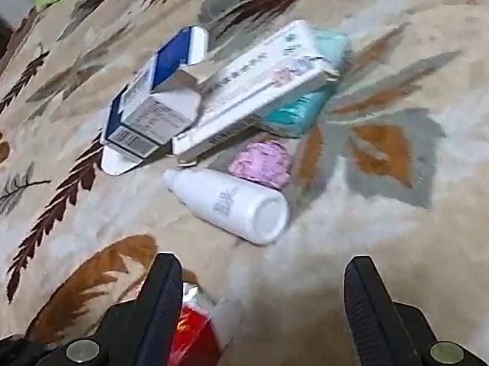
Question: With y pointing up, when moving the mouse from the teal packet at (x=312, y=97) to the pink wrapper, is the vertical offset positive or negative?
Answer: Negative

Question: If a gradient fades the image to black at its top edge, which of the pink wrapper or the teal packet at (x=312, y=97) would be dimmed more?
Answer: The teal packet

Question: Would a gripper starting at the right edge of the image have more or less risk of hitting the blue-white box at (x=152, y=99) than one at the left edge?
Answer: Less

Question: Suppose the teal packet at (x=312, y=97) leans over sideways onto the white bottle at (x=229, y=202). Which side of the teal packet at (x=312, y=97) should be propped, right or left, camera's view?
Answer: Left

